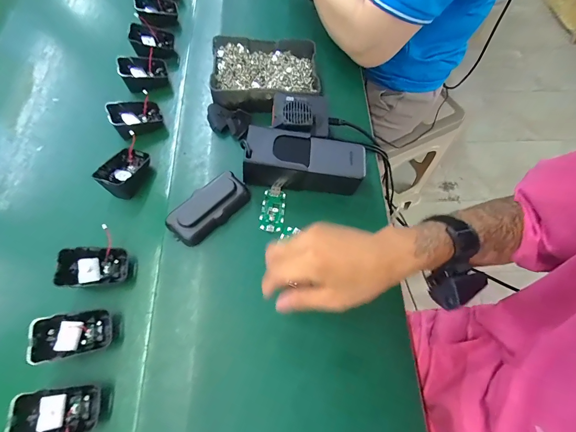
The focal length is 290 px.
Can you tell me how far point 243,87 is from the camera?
448 millimetres

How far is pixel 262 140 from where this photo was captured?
1.206 ft

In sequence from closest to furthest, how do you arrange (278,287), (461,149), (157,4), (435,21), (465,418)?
(278,287), (465,418), (435,21), (157,4), (461,149)

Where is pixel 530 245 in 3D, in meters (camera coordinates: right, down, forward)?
(0.260, 0.032, 0.314)

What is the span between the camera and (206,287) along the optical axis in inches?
14.01

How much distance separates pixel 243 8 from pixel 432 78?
0.400 metres

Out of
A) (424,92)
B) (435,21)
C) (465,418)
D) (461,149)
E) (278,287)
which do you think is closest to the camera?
(278,287)

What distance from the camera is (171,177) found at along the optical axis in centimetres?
42.7

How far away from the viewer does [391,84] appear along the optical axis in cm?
58.7

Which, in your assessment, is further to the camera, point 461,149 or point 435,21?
point 461,149

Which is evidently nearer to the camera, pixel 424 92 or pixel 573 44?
pixel 424 92

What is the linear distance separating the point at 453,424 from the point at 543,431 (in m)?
0.122

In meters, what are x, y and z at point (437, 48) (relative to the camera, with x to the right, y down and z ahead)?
(0.272, -0.306, 0.533)

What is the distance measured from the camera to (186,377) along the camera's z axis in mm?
328

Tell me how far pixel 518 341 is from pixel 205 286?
0.377 meters

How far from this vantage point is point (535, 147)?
4.323ft

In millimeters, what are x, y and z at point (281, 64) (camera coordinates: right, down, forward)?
(-11, -242, 464)

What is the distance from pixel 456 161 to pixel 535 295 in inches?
43.68

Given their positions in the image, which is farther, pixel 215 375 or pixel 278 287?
pixel 215 375

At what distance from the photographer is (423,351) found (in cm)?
41.3

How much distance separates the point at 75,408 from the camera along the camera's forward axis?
291 mm

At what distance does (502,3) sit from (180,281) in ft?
5.082

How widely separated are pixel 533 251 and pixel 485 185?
1.140 m
